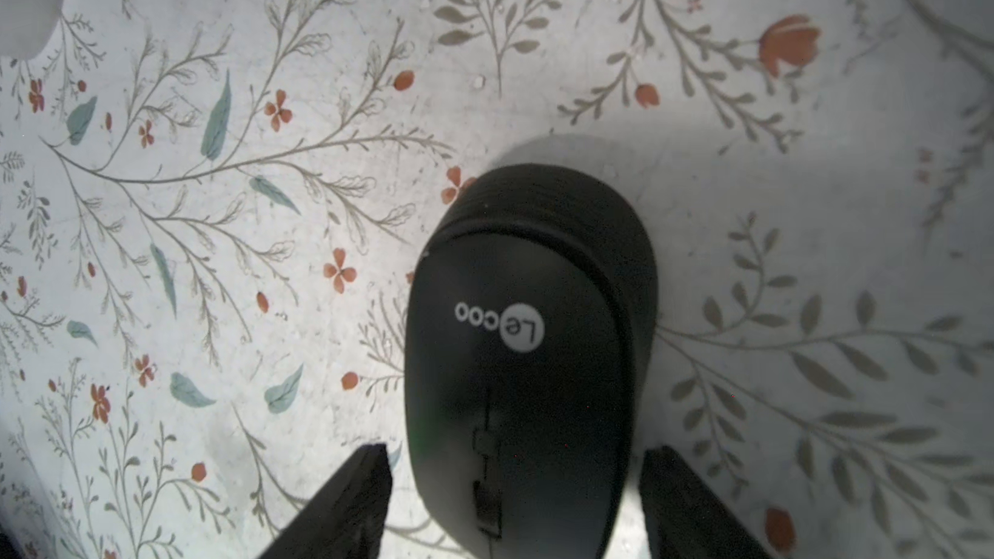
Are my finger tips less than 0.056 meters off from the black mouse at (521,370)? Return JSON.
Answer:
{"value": true}
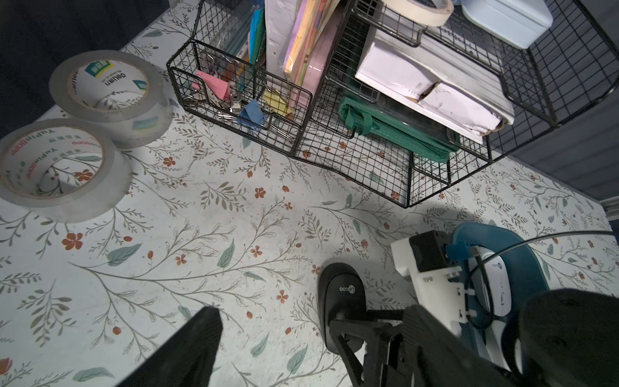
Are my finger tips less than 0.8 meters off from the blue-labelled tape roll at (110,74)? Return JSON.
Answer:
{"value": true}
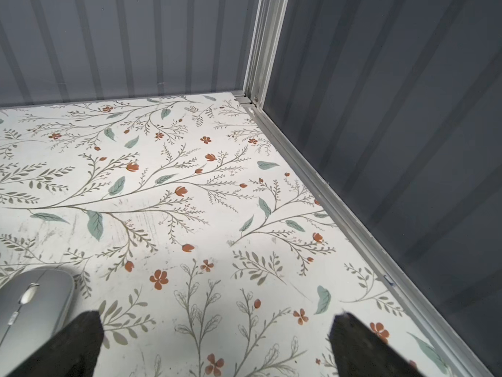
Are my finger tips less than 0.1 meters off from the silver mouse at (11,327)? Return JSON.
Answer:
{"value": false}
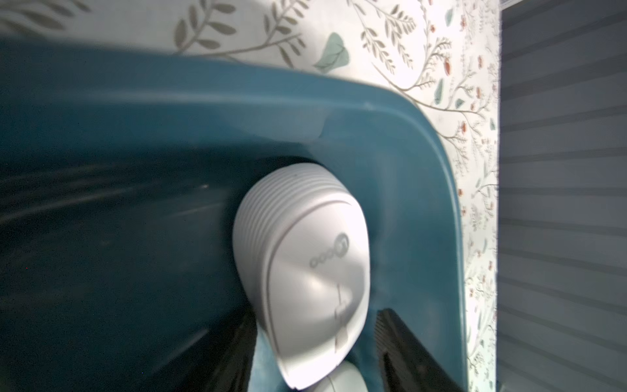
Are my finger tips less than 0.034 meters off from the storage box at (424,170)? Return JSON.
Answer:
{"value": false}
